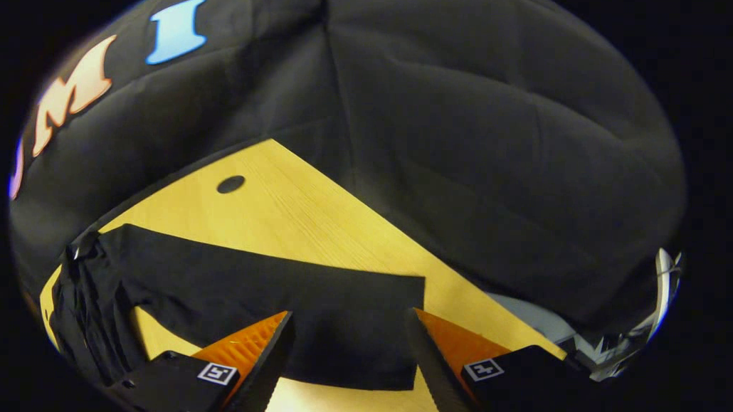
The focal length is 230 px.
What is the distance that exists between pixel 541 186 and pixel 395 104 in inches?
18.82

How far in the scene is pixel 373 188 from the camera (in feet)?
3.151

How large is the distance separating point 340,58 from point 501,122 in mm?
542

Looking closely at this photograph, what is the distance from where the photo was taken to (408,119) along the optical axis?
2.128 feet

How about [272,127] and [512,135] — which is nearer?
[512,135]

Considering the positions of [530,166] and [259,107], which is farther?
[259,107]

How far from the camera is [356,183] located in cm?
103.1

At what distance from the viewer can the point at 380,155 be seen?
2.709 feet

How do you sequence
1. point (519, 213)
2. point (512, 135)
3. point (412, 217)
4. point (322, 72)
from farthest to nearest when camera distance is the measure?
point (412, 217), point (322, 72), point (519, 213), point (512, 135)

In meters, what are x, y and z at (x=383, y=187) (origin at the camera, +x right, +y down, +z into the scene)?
(0.069, -0.083, 0.911)

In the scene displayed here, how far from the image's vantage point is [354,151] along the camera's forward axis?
921 mm

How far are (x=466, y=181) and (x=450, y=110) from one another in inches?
9.16

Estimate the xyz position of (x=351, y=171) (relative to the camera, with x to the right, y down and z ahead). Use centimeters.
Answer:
(-6.3, -17.4, 101.2)

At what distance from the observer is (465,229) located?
73.4 centimetres

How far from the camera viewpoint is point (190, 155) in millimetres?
531

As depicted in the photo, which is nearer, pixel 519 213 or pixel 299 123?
pixel 519 213

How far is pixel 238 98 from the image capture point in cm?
55.0

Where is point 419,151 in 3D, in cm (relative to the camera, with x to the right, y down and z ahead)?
(16.5, -19.2, 69.8)

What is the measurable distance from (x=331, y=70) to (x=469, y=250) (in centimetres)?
86.0

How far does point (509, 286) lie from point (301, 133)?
96.6 centimetres

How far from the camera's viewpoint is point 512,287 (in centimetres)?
68.9

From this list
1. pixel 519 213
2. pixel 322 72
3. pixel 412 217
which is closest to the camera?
pixel 519 213

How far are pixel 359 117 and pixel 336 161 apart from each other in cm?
24.3
